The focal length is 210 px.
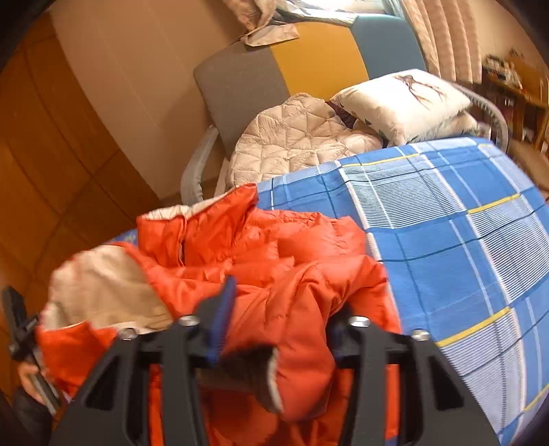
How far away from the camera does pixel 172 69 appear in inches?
35.26

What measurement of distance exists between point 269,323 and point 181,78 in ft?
4.62

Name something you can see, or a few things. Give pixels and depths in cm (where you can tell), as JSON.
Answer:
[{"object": "armchair", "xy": [247, 79], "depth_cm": 76.2}, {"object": "white pillow", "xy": [405, 99], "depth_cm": 47.8}, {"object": "cream quilted jacket", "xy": [295, 137], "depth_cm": 72.6}, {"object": "orange puffer jacket", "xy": [281, 260]}, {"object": "bed", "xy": [446, 219], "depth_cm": 22.7}]

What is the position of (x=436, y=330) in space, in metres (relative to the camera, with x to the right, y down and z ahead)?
(0.171, 0.106, 0.155)

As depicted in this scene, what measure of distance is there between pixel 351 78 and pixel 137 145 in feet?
4.89

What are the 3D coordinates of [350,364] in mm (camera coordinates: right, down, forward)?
(28, 50, 63)

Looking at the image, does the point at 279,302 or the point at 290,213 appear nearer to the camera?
the point at 279,302

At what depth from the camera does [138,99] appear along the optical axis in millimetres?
1007

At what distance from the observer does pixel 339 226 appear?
23.5 cm

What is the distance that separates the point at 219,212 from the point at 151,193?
5.354ft

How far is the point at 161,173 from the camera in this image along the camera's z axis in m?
1.49

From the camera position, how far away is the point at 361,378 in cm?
4.8

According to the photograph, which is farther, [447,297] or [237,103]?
[237,103]

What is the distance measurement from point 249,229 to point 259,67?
0.83 m

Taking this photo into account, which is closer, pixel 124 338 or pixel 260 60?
pixel 124 338

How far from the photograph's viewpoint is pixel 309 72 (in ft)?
2.38

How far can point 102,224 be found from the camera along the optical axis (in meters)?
1.07

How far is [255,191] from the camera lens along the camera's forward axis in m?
0.32
